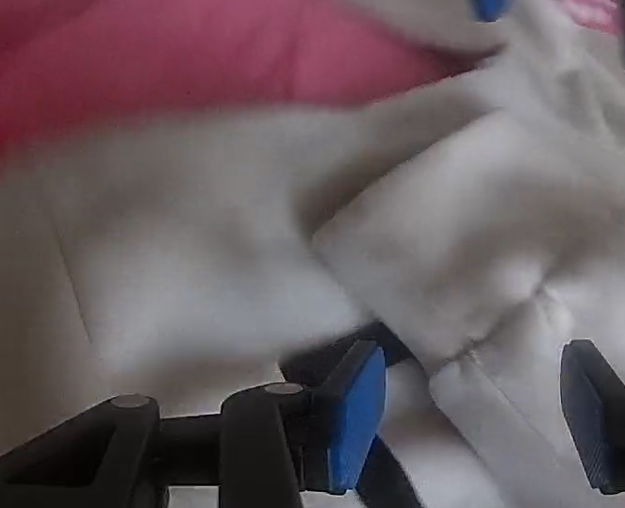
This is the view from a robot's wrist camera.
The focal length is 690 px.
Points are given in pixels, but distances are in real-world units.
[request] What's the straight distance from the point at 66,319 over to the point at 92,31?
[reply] They're about 169 mm apart.
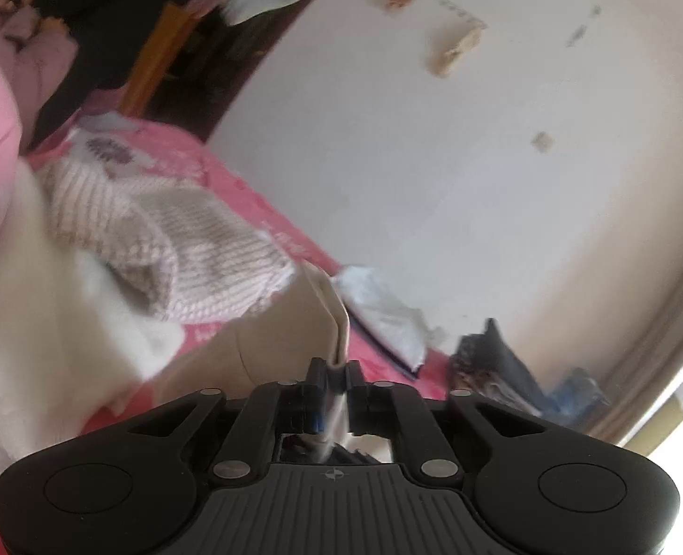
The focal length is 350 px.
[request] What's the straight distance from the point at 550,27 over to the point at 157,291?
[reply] They're about 2087 mm apart.
